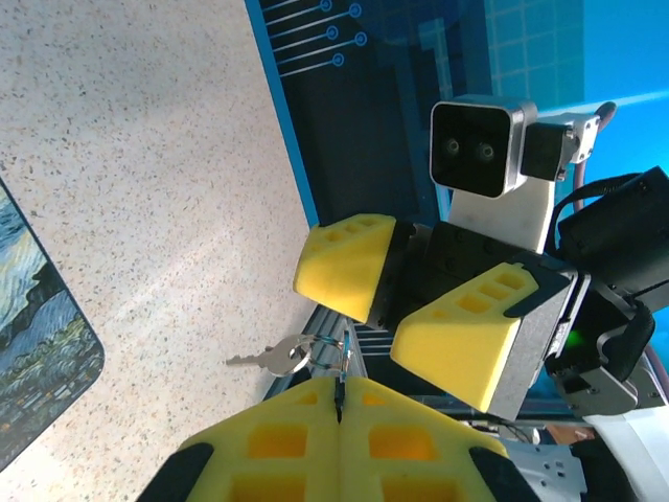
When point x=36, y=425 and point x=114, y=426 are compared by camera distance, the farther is point x=114, y=426.
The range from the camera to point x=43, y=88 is 271 millimeters.
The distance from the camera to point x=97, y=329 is 291 millimeters.
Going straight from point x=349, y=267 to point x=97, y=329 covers 210 millimeters.
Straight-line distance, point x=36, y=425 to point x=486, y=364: 191 millimeters.
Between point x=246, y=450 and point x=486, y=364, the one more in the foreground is point x=246, y=450.
